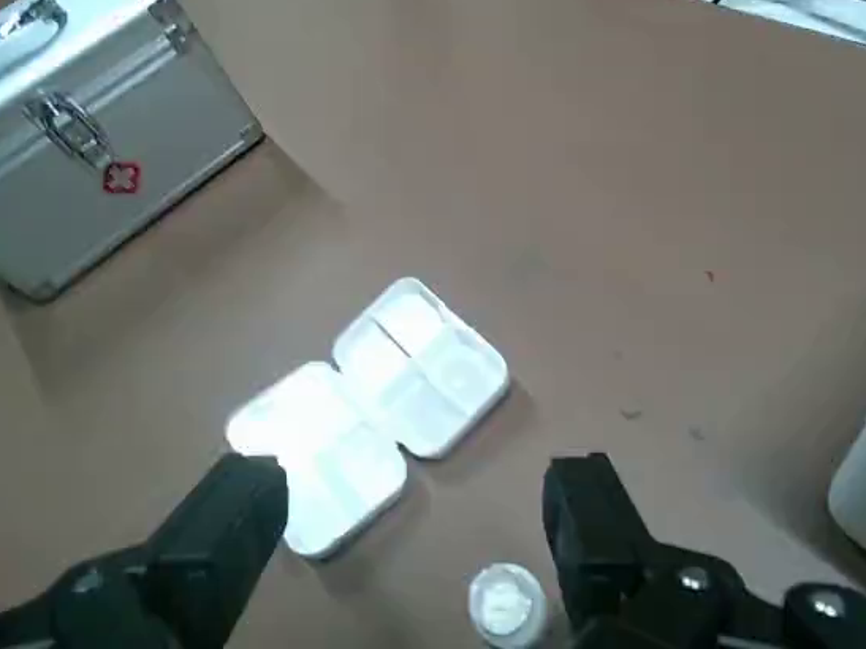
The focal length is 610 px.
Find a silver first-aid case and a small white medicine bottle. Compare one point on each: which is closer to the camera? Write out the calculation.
Silver first-aid case: pixel (79, 127), depth ≈ 46.3 cm
Small white medicine bottle: pixel (502, 603), depth ≈ 25.8 cm
Depths: 25.8 < 46.3
Closer to the camera: small white medicine bottle
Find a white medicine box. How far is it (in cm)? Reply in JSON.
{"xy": [369, 413], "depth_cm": 36.5}
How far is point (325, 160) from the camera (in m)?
0.539
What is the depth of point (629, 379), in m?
0.350
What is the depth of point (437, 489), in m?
0.342
